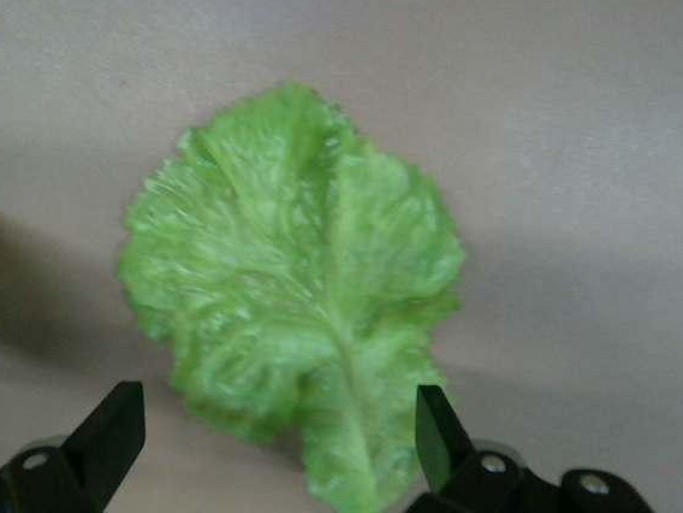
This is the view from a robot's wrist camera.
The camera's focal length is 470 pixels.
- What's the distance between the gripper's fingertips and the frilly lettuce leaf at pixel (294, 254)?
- 50 millimetres
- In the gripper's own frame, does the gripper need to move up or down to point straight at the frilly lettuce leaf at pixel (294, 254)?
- up
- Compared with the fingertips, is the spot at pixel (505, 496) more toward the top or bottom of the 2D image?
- bottom
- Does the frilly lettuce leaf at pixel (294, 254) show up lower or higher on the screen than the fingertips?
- higher
